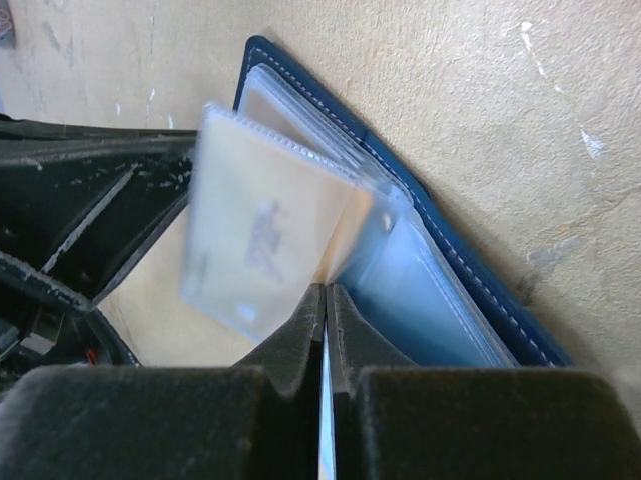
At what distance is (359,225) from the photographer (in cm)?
13.1

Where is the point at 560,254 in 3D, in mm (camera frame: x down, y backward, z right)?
(3, -96, 54)

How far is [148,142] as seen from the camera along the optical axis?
16.2cm

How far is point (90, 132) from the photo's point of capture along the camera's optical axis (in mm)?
167

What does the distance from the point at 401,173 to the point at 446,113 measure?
0.79 inches

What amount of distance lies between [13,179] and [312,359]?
12.9 cm

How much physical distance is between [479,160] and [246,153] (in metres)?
0.084

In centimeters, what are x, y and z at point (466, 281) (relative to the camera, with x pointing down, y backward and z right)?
(1.1, -10.9, 3.7)

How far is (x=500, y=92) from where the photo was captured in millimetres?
97

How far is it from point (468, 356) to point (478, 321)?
0.010m

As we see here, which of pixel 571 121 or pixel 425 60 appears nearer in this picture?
pixel 571 121

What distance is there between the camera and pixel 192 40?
0.186m

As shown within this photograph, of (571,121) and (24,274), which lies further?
(24,274)

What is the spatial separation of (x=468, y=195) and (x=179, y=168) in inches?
4.37

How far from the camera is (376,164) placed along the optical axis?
126 mm

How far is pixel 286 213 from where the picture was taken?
0.150 m

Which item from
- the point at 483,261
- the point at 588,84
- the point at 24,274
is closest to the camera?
the point at 588,84

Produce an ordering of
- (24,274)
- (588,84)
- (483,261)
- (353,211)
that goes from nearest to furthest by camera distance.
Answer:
(588,84) → (483,261) → (353,211) → (24,274)

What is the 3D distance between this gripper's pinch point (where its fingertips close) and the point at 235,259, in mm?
47

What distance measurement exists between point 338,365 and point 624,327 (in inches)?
2.45

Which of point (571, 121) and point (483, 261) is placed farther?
point (483, 261)

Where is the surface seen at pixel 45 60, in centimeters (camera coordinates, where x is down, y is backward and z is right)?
(-14.8, -36.1, -22.6)

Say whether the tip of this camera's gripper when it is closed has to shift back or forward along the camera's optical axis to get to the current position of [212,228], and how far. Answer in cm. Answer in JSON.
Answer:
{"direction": "forward", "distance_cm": 2.5}

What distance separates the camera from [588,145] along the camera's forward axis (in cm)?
8.6

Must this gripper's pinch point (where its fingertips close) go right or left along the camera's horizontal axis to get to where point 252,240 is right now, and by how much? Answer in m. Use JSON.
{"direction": "left", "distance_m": 0.028}

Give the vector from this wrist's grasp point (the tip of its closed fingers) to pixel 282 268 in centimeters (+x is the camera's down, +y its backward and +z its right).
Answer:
(-0.7, -1.2, -1.6)

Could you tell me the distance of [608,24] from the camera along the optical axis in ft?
0.259
